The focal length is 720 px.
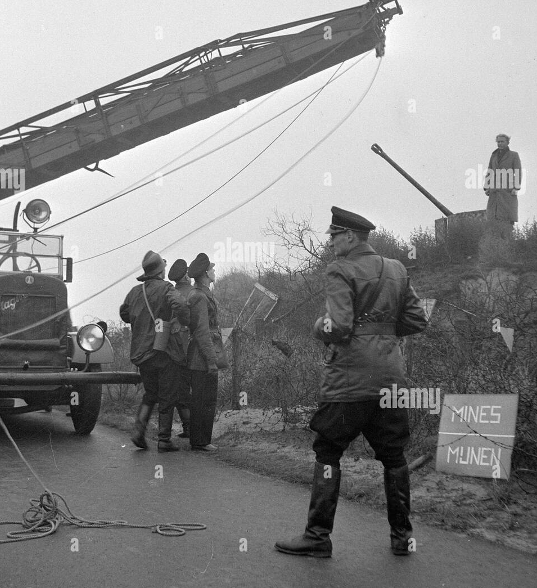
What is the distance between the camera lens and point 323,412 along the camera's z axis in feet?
13.3

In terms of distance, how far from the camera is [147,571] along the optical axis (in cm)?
358

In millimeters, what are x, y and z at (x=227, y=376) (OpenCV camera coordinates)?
(-575, 1155, 10129)

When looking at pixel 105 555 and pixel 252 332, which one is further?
pixel 252 332

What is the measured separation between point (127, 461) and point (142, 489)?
4.04 feet

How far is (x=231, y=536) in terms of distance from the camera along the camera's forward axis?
4.25m

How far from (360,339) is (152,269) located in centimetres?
418

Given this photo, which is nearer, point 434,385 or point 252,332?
point 434,385

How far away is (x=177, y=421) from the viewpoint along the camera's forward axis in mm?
9611

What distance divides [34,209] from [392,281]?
6.24 metres

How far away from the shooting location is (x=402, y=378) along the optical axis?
4105mm

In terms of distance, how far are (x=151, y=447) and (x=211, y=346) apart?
1250 mm

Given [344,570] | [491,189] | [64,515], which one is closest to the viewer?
[344,570]

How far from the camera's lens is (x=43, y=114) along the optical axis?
9804mm

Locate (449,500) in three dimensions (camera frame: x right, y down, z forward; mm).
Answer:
(1190, 1358, 4838)

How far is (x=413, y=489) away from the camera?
515 cm

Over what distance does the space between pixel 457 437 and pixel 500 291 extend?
8.35 feet

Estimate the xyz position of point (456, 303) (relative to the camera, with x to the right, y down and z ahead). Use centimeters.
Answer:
(217, 10, 847)

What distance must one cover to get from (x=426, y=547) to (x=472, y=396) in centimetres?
153

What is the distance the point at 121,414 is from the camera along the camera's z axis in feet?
33.8

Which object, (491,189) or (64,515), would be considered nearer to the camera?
(64,515)

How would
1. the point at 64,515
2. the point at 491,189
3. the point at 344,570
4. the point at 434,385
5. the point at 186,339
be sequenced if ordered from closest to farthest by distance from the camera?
the point at 344,570 < the point at 64,515 < the point at 434,385 < the point at 186,339 < the point at 491,189

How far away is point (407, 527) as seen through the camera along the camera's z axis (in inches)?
158
